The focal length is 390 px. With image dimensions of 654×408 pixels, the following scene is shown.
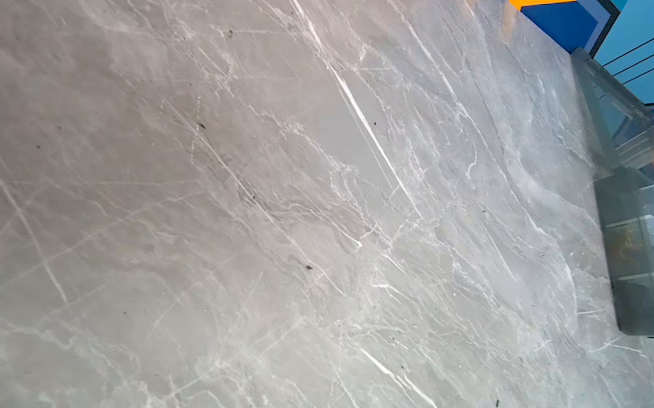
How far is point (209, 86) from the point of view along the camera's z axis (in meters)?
0.245

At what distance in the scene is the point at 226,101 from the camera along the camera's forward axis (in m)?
0.249

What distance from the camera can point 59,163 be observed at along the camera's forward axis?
19.3 centimetres

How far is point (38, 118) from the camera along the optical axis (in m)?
0.194

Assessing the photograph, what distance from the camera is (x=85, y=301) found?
0.604 feet

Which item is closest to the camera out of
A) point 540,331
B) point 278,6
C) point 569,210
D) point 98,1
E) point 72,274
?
point 72,274

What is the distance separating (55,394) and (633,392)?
0.562 metres

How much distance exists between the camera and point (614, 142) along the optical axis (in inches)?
22.05

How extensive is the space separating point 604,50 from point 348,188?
55.0 centimetres

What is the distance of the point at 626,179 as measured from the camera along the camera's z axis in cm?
48.5

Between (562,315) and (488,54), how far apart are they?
0.283 meters

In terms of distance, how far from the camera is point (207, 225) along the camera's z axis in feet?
0.728

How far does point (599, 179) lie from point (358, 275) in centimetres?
43.5

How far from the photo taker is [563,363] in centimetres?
37.2

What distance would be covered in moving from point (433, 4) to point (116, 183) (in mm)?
350

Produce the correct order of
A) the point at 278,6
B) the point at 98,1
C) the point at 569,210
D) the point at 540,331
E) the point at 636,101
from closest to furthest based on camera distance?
1. the point at 98,1
2. the point at 278,6
3. the point at 540,331
4. the point at 569,210
5. the point at 636,101

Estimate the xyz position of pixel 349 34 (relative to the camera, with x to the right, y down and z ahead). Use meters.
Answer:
(0.020, -0.131, 0.324)

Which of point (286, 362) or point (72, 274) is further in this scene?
point (286, 362)

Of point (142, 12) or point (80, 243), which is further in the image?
point (142, 12)

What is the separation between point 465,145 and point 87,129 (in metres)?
0.306

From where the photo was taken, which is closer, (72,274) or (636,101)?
(72,274)

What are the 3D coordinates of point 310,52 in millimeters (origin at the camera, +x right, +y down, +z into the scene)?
(-12, -106, 296)

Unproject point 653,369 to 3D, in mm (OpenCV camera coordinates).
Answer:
(429, 203, 476)
